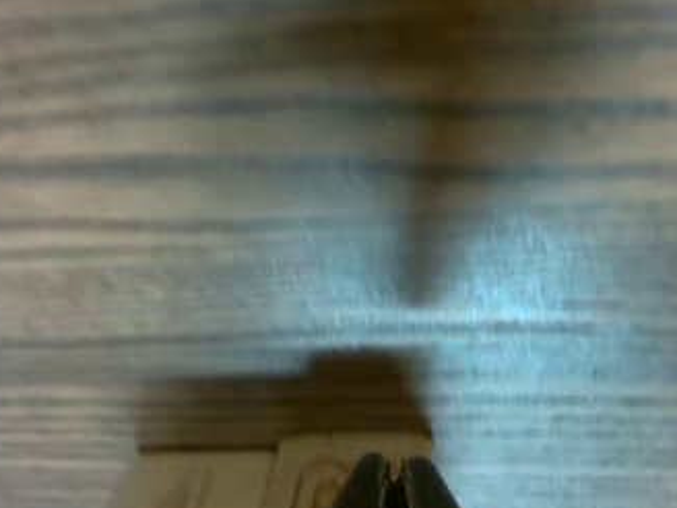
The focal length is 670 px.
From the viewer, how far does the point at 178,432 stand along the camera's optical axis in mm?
135

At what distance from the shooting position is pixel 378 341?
0.116 meters

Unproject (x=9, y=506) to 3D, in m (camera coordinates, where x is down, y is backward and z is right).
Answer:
(0.057, -0.157, -0.074)

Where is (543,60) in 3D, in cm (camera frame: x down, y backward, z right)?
(-2.6, -8.6, 2.7)

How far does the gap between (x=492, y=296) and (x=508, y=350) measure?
12mm

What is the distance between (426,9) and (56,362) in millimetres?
93

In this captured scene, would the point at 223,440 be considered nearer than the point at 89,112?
No

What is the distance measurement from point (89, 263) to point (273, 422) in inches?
1.76

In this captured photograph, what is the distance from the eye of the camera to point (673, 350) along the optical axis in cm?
10.7

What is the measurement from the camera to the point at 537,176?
95 millimetres

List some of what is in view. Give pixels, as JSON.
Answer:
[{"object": "yellowish block", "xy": [323, 494]}]

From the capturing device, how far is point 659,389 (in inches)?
4.42

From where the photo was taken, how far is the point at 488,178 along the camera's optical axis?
9.6 centimetres

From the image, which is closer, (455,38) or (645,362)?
(455,38)

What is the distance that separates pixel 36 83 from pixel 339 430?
0.257 feet

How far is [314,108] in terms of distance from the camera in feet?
0.311

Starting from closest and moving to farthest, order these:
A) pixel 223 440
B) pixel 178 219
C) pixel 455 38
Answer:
pixel 455 38
pixel 178 219
pixel 223 440

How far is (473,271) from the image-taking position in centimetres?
10.5
